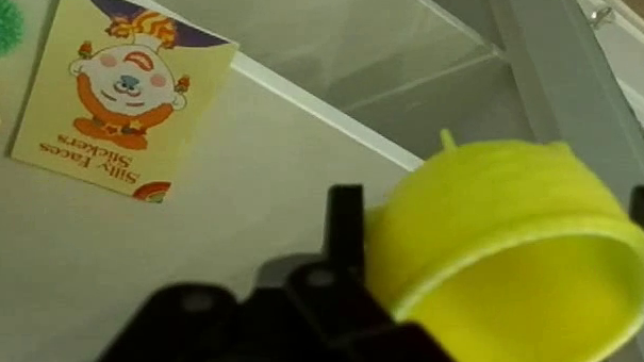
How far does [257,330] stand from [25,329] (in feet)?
1.910

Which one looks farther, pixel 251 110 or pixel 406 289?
pixel 251 110

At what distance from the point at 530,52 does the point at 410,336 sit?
68.0cm

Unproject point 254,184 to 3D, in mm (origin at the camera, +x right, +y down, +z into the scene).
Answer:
(-46, 2, 543)

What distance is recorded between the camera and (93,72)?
0.476 metres

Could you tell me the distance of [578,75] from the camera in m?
0.677

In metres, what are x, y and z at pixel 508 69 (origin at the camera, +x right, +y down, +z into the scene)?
(0.198, -0.119, 0.816)

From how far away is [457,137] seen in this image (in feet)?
2.829

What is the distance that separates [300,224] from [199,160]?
91 mm

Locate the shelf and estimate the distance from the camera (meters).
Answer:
(256, 174), 0.536 meters

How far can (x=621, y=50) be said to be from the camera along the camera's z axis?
3.299 ft

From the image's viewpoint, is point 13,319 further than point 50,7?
Yes

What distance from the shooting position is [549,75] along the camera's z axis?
2.303ft

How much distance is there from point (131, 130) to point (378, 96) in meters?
0.384

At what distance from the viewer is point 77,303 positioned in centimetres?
62.9

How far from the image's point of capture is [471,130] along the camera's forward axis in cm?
84.4

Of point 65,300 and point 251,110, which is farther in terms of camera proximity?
point 65,300

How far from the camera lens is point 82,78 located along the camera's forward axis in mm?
479
